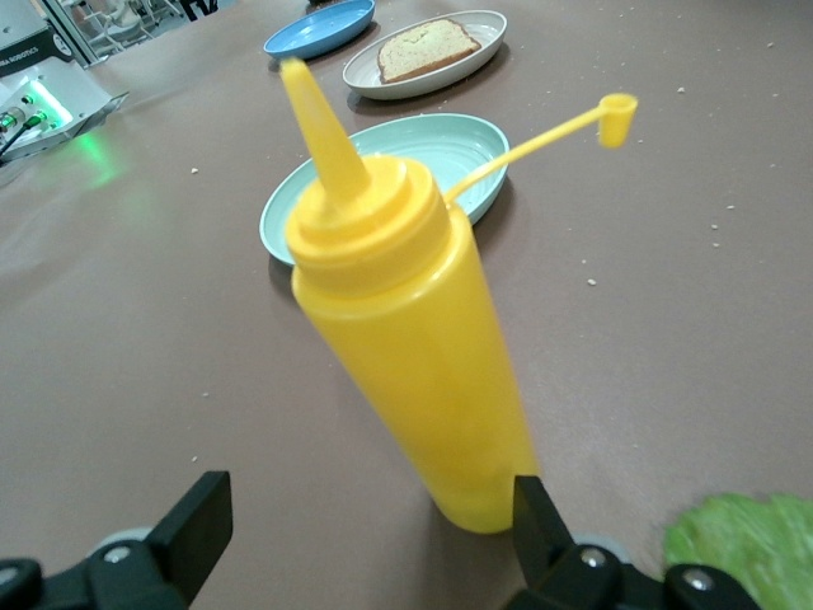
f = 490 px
Break down the path from the hand to the upright yellow plastic squeeze bottle seen at x=407, y=345 into its three gripper-frame parts. Give it in cm. In the end effector's own frame, reaching the upright yellow plastic squeeze bottle seen at x=407, y=345 takes a move of 1.0 centimeters to the right, 5.6 centimeters up and 4.1 centimeters back.
